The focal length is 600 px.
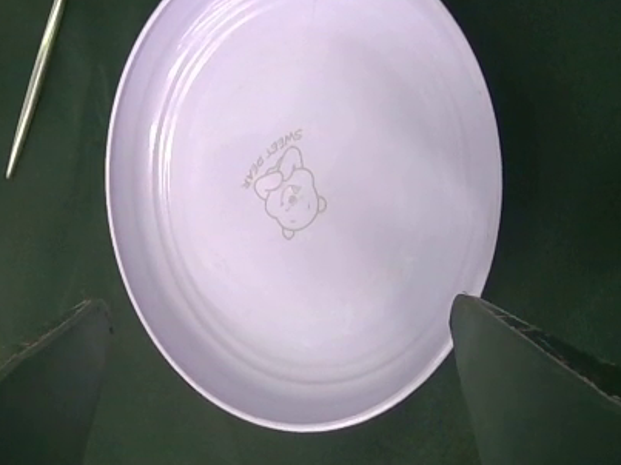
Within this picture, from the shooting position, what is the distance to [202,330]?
0.951 ft

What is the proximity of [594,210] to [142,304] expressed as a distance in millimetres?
204

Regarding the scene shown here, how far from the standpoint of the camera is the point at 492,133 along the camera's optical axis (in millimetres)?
192

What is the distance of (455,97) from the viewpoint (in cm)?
20.8

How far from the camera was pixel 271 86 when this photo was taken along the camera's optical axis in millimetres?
264

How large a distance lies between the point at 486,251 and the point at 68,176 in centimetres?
26.7

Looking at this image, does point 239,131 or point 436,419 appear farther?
point 239,131

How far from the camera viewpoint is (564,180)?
200 mm

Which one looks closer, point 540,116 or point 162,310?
point 540,116

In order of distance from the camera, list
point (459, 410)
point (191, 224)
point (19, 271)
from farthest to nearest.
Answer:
1. point (19, 271)
2. point (191, 224)
3. point (459, 410)

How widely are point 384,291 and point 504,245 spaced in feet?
0.164

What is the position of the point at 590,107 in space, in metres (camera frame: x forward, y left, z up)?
(0.195, -0.089, 0.040)

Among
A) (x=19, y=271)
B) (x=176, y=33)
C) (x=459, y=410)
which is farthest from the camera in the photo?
(x=19, y=271)

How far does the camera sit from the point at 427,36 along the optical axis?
0.689 ft

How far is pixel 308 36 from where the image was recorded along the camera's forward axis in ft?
0.819

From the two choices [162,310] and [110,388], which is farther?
[110,388]

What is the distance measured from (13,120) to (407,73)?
0.291m

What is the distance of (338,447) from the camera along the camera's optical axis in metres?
0.259

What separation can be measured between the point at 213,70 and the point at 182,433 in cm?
18.9

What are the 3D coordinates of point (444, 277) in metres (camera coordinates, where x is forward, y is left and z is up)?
(0.218, -0.048, -0.016)

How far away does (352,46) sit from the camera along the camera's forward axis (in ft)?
0.783

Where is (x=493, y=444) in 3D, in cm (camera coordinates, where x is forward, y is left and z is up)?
(12.3, -3.7, -4.3)

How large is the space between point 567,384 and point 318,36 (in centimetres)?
19.0
